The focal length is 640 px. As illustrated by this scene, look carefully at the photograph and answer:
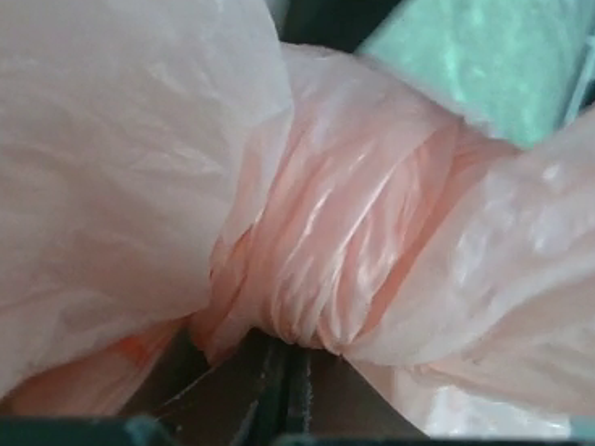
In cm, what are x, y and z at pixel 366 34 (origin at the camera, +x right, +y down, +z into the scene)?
(2.0, -5.3, 18.0)

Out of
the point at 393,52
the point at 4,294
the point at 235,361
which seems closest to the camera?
the point at 235,361

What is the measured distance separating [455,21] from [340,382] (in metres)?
0.274

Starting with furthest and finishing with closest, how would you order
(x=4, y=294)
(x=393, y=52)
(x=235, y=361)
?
1. (x=393, y=52)
2. (x=4, y=294)
3. (x=235, y=361)

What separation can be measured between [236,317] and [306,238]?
0.019 metres

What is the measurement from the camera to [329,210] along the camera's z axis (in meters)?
0.111

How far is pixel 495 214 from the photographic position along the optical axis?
11.2 cm

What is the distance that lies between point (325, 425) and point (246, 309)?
0.038 m

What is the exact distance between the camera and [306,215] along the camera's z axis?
0.366ft

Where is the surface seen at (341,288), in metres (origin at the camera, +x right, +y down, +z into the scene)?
(0.008, 0.011, 0.106)

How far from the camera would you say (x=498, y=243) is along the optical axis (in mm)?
111

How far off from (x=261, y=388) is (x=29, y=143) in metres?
0.088

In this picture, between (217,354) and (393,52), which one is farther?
(393,52)

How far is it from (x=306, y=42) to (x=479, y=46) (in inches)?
8.19

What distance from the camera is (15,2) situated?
15.3cm

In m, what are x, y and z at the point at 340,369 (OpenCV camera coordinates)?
(0.007, 0.023, 0.100)

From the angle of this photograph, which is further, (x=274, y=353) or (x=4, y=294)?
(x=4, y=294)

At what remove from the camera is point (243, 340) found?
0.114m

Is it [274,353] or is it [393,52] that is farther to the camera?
[393,52]

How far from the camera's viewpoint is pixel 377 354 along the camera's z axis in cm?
10.6

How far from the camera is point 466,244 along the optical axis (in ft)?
0.364

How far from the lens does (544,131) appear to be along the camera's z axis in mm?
399

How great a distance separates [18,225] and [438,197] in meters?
0.092
